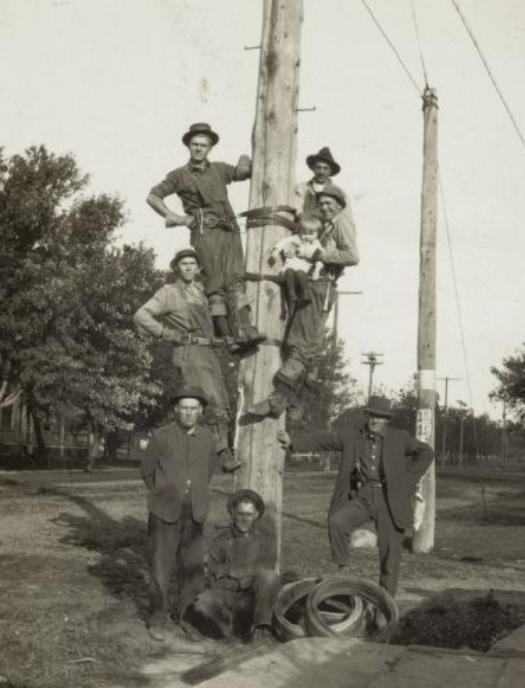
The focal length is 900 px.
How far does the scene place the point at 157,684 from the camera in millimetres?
6212

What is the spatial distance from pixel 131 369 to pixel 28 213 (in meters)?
8.40

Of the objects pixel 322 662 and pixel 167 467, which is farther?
pixel 167 467

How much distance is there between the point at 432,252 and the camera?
15504 mm

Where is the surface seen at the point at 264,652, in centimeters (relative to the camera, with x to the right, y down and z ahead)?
(1, 164, 477)

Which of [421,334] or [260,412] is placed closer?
[260,412]

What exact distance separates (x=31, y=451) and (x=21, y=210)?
850 inches

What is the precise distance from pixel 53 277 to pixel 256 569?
76.5ft

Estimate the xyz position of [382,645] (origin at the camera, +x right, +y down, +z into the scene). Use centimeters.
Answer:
(66, 166, 493)

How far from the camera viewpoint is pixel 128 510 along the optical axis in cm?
1940

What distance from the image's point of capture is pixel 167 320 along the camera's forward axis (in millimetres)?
7082

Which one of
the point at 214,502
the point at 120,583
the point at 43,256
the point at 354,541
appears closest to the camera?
the point at 120,583

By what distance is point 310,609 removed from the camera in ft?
21.5

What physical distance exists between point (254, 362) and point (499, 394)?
3473 cm

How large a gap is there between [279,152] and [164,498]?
304cm

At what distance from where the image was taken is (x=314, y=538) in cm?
1664

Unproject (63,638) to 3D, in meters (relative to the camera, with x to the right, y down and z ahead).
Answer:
(-1.60, 2.36, 7.22)

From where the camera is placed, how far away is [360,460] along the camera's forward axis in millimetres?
8477

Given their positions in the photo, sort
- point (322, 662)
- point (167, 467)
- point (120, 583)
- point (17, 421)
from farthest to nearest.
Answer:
point (17, 421) > point (120, 583) > point (167, 467) > point (322, 662)

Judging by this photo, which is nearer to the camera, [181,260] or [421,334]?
[181,260]

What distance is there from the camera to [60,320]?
30.0m

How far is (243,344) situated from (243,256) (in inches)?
31.1

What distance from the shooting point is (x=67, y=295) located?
29450 millimetres
